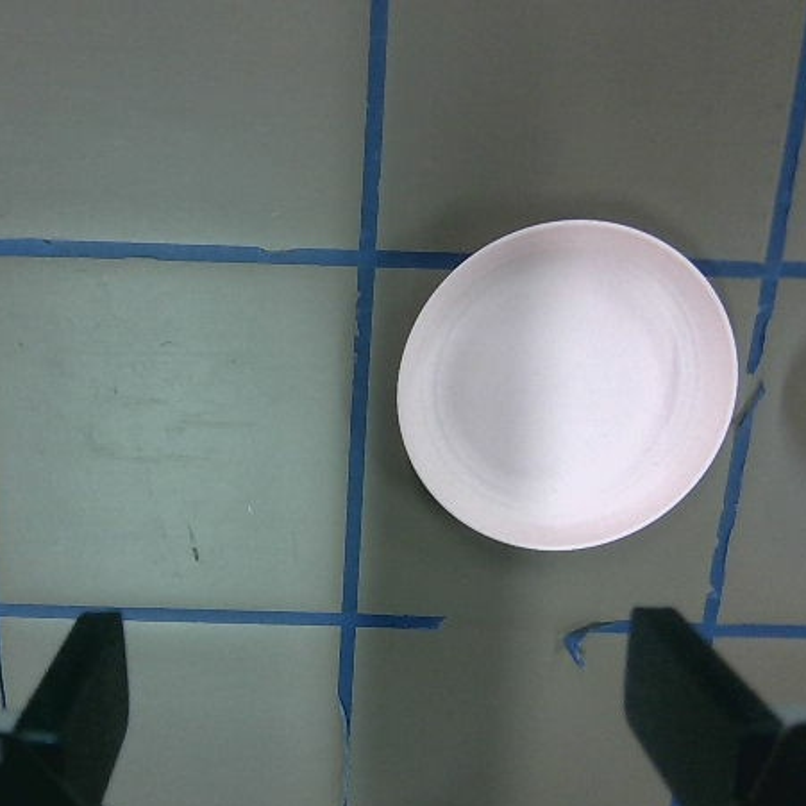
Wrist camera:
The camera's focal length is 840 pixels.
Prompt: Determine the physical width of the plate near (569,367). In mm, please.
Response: roughly 195 millimeters

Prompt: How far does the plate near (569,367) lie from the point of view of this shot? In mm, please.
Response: It's about 504 millimeters away.

